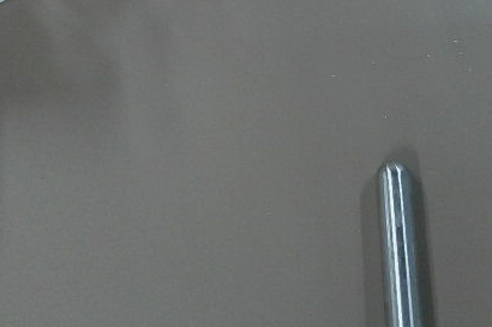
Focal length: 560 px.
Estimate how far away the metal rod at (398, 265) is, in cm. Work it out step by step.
Actual size ≈ 2.1 cm
Endpoints: (385, 267), (416, 264)
Size in pixels = √((416 - 385)² + (267 - 264)²) = 31 px
Depth = focal length × actual size / size in pixels = 560 × 2.1 / 31 = 37.9 cm
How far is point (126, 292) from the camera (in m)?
0.362
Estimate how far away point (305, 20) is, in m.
0.419
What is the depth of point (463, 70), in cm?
42.0
